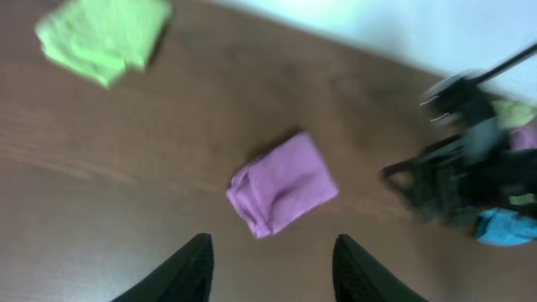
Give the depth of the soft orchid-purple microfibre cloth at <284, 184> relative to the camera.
Roughly 41.7 cm.
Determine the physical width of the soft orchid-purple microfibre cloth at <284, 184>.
Roughly 10.7 cm.
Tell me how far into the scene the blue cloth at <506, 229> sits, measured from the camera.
Roughly 54.0 cm.
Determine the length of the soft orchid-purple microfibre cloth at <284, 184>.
Roughly 16.0 cm.
